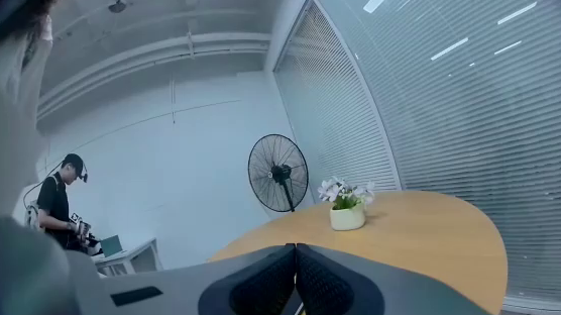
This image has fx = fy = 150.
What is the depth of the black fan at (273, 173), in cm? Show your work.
Physical span: about 58.7 cm
Edge pixels: (248, 173), (307, 173)
Span in the image = 307 - 248 = 59 px
Distance = focal length * physical span / span in the image = 150 * 58.7 / 59 = 149.2 cm
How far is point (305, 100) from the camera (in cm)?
141.0
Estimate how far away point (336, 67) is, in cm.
96.3
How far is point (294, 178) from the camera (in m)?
1.511
